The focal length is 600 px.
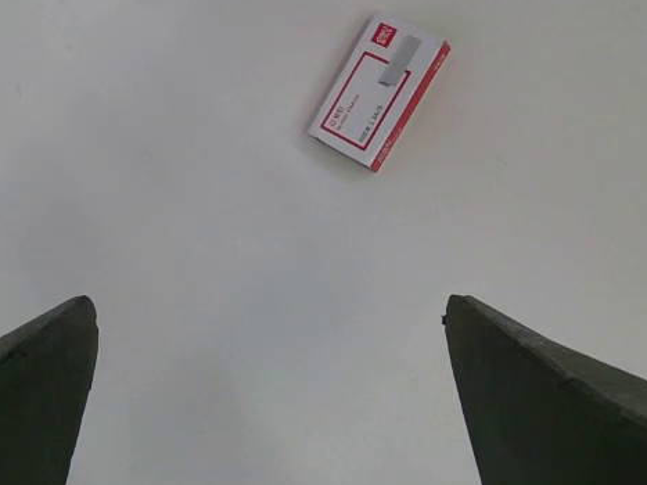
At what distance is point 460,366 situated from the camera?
0.142 metres

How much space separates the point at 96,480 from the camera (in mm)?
329

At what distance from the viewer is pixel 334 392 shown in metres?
0.292

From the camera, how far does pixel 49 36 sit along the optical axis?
36.8 centimetres

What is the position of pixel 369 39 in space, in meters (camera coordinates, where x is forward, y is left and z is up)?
(0.298, -0.022, 0.100)

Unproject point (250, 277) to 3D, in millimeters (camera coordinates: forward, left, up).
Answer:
(311, 39, -18)

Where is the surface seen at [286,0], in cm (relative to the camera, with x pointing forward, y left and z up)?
(31.8, 2.1, 12.9)

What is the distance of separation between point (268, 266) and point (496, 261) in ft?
0.366

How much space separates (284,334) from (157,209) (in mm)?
103

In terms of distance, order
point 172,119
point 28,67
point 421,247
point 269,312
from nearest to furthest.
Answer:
point 421,247 → point 269,312 → point 172,119 → point 28,67

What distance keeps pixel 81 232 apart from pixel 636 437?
1.081ft

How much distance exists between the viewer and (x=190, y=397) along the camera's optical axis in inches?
12.41

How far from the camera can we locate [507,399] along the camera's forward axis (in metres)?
0.114

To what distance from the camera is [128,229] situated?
337 mm

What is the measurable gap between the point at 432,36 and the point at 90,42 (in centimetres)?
20.8

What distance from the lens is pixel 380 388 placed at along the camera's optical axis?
28.5 centimetres

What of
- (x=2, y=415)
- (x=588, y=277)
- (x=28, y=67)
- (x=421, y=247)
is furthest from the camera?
(x=28, y=67)

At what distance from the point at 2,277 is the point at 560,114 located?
0.331 meters

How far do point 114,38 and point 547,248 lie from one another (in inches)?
10.63

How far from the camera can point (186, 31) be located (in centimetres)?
33.6

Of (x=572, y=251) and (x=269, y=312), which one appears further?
(x=269, y=312)

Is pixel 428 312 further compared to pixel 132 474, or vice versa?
pixel 132 474

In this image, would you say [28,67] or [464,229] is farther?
[28,67]
